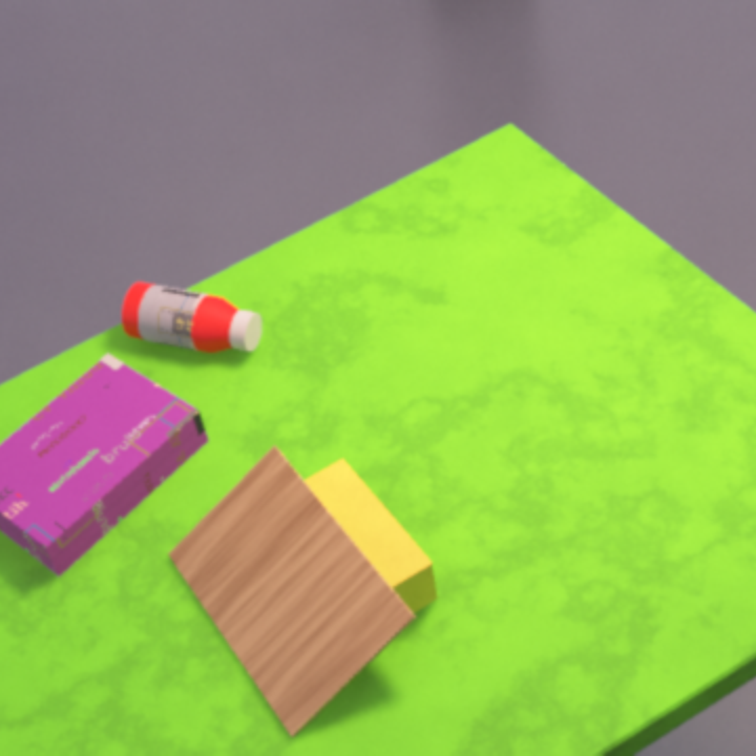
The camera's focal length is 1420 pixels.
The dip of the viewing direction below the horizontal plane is 47°.
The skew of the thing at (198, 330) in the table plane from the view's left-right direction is 21°.
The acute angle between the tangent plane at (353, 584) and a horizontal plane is 26°.
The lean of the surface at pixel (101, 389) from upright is 90°.
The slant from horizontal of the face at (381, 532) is 0°.
